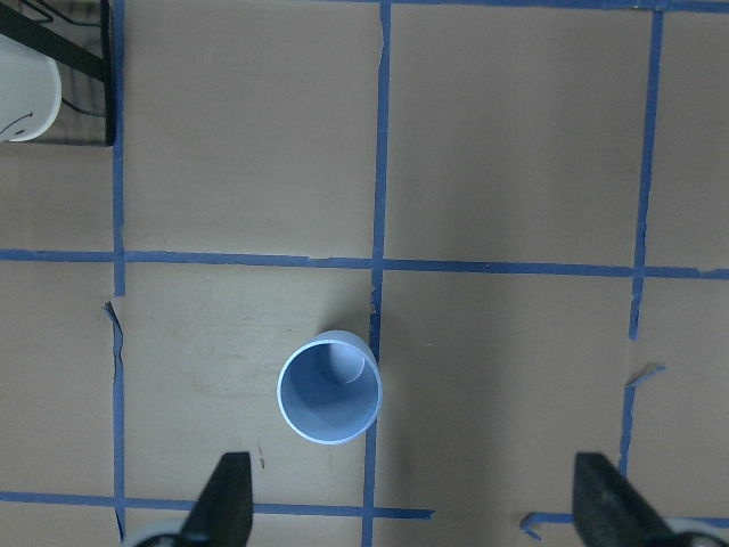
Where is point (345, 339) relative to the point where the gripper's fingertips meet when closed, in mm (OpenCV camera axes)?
(-30, -8, 255)

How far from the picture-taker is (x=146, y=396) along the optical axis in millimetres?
499

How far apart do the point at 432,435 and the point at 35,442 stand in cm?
37.9

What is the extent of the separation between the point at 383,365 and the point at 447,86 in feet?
0.856

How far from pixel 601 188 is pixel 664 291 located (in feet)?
0.365

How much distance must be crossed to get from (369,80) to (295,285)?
0.647ft

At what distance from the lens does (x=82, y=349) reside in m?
0.496

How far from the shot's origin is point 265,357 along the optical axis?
0.495 m

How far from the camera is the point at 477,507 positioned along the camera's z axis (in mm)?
504

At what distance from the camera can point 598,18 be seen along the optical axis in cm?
46.7

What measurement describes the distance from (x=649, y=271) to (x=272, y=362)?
0.358 metres

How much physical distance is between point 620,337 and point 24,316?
0.556 meters

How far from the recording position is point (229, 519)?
0.124 metres

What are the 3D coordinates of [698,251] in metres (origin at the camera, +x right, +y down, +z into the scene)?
(0.303, -0.022, 0.482)

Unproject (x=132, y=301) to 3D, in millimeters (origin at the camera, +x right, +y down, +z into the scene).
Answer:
(-219, 24, 492)

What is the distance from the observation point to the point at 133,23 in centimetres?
47.3

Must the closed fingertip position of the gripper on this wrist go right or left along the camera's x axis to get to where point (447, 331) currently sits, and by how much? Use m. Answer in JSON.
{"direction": "right", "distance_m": 0.061}

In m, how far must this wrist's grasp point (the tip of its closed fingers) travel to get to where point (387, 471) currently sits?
0.366

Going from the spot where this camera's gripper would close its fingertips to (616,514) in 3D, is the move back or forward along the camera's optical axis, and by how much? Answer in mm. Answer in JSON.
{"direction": "back", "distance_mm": 41}

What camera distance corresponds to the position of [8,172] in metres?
0.485

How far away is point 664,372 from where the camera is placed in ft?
1.611

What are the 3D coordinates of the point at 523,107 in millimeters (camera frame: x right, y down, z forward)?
(140, -151, 474)
